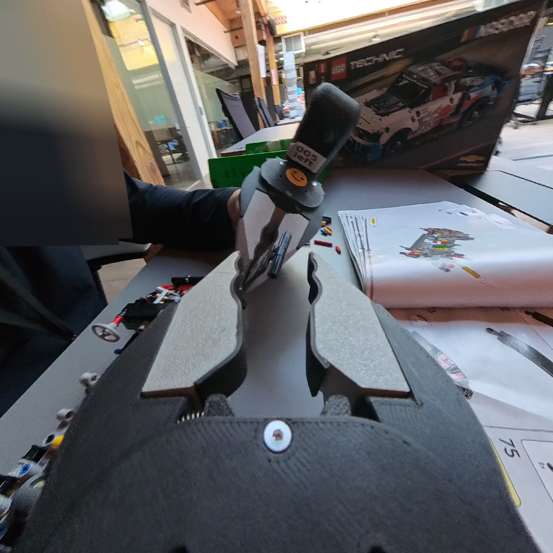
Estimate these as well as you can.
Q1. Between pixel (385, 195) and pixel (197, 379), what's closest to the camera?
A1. Pixel (197, 379).

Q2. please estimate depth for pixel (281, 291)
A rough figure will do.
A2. 29 cm.

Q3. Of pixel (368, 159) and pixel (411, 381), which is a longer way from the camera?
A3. Pixel (368, 159).

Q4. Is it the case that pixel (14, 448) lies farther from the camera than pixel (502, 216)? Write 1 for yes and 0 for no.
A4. 0

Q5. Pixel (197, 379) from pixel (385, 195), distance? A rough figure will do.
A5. 52 cm.

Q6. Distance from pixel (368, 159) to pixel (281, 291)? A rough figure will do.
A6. 57 cm.

